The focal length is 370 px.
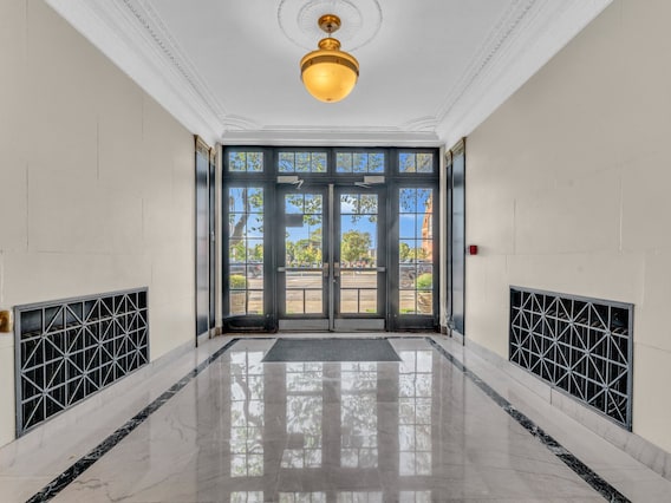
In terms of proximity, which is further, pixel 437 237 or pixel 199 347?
pixel 437 237

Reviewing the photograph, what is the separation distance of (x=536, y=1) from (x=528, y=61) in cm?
54

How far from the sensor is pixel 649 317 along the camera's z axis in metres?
1.97

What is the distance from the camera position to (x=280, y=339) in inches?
196

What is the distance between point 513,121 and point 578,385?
90.6 inches

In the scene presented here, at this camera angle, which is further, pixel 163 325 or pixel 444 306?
pixel 444 306

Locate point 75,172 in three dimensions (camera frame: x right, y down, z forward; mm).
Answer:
(-1771, -534, 2520)

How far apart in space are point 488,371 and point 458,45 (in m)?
2.99

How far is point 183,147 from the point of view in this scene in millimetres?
4211

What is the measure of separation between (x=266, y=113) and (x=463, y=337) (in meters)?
3.71

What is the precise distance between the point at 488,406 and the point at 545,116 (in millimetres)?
2288

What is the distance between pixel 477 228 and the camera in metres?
4.17

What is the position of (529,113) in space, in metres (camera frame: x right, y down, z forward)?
(1.65, -1.17, 3.09)

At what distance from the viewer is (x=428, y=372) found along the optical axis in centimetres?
353

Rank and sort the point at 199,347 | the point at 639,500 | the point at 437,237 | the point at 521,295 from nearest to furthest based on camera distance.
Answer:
the point at 639,500 < the point at 521,295 < the point at 199,347 < the point at 437,237

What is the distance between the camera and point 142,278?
3.35 metres

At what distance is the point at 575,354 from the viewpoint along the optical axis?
8.37 ft

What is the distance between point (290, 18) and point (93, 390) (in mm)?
3115

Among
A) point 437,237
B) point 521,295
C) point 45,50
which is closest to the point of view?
point 45,50

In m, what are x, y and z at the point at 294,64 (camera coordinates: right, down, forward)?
(-0.38, -1.75, 3.44)

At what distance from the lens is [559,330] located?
2719mm

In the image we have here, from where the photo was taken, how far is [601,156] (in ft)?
7.51

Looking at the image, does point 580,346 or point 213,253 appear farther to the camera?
point 213,253
